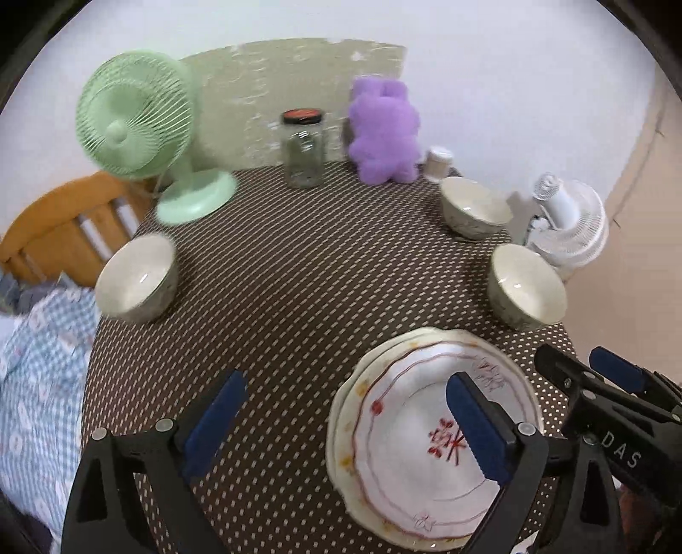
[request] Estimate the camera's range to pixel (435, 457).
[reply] 18.8 centimetres
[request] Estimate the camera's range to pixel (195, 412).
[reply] 7.4 centimetres
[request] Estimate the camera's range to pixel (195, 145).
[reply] 41.7 centimetres
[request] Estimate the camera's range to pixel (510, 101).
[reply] 40.7 centimetres
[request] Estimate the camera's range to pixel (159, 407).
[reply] 21.4 centimetres
